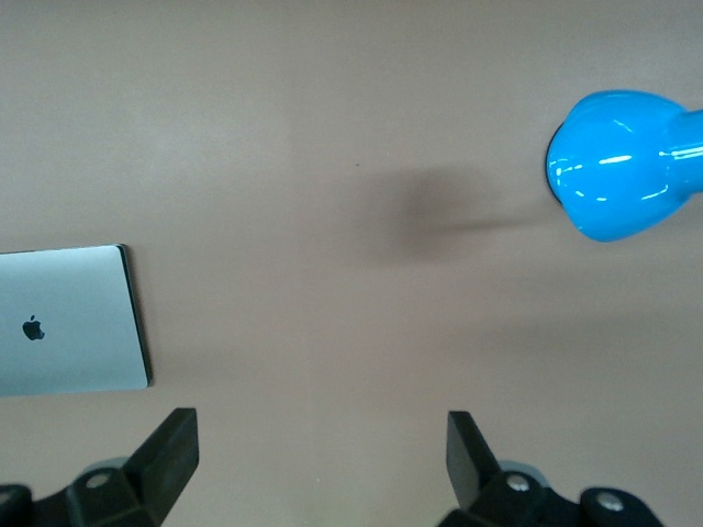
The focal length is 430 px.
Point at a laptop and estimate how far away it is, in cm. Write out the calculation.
Pixel: (69, 317)
Opposite edges: (68, 248), (76, 391)
Apparent size = √((76 − 68)² + (391 − 248)²) = 143 px
Real size ≈ 21.1 cm
Depth = focal length × real size / apparent size = 430 × 21.1 / 143 = 63.4 cm
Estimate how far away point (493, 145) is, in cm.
53.7
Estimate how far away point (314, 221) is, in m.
0.564
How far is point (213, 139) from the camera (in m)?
0.551
